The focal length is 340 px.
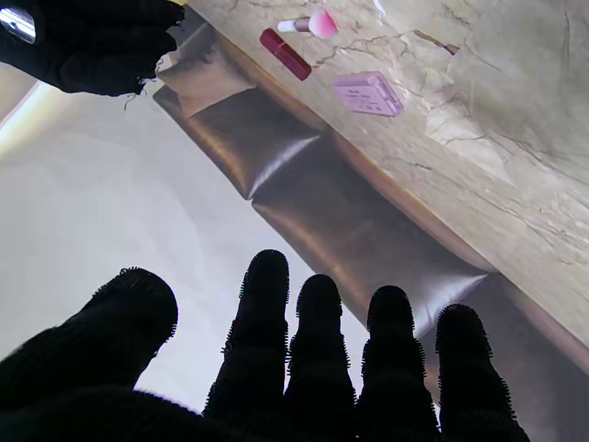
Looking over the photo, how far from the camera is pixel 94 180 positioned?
0.779 meters

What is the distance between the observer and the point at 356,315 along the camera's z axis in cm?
53.5

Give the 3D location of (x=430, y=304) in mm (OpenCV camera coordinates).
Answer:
(216, 132, 510)

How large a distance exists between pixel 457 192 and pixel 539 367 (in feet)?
0.980

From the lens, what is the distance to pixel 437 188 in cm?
44.0

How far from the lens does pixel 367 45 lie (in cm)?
30.0

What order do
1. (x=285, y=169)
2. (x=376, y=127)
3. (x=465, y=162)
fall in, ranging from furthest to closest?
(x=285, y=169)
(x=376, y=127)
(x=465, y=162)

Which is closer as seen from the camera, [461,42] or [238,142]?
[461,42]

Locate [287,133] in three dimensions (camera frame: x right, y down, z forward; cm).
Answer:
(-1.2, -17.7, 69.5)

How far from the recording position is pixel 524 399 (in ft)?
1.449

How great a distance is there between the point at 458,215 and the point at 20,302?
0.841 metres

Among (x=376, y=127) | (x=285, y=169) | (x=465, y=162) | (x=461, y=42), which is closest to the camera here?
(x=461, y=42)

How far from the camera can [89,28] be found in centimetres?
22.3

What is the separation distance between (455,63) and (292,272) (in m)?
0.434

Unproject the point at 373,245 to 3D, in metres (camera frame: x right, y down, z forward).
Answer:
(0.137, 0.042, 0.565)

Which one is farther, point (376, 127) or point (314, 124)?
point (314, 124)

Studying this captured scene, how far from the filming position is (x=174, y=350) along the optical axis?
1.977ft

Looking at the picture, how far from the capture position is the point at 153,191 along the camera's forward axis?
73.1cm

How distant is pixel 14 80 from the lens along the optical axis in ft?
3.068

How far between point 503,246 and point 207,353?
495 millimetres

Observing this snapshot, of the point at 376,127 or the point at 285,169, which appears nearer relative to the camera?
the point at 376,127

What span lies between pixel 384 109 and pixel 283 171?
0.309 m

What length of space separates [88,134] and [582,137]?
3.056 feet
